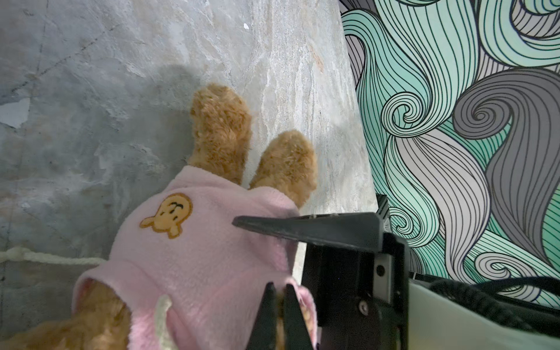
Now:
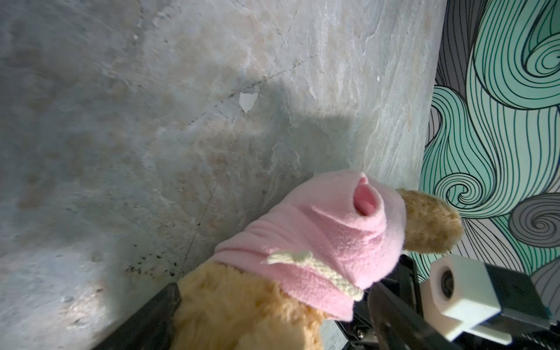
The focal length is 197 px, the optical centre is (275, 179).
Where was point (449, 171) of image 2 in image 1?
[387, 96]
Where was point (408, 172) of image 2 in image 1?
[339, 113]
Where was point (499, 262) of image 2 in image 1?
[457, 166]
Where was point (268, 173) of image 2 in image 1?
[102, 183]
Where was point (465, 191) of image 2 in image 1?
[408, 109]
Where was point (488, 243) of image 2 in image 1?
[442, 152]
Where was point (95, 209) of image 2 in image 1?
out of view
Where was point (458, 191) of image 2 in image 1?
[402, 112]
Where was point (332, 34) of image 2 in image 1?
out of view
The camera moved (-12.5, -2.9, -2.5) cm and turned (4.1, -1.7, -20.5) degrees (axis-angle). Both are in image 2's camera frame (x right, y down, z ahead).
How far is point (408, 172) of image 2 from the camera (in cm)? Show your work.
Same point in image 1: (339, 113)
Lens distortion: small
Without the rotation = (339, 113) rotated by (-4.1, 1.7, 20.5) degrees = (361, 155)
Parallax in x = 361 - 408 = -47 px
Pixels from centre = 361 - 275 = 86 px
Depth = (focal length * move right - pixels from centre * move ahead) / parallax = (197 * (-12.5) - 86 * (-2.5)) / (-47) = (-2462.5 - (-215)) / (-47) = -2247.5 / (-47) = 47.8 cm
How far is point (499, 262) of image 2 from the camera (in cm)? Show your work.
Same point in image 1: (457, 166)
Lens distortion: small
Without the rotation = (457, 166) rotated by (-4.1, 1.7, 20.5) degrees = (460, 248)
Parallax in x = 460 - 499 = -39 px
Pixels from centre = 460 - 275 = 185 px
Depth = (focal length * move right - pixels from centre * move ahead) / parallax = (197 * (-12.5) - 185 * (-2.5)) / (-39) = (-2462.5 - (-462.5)) / (-39) = -2000 / (-39) = 51.3 cm
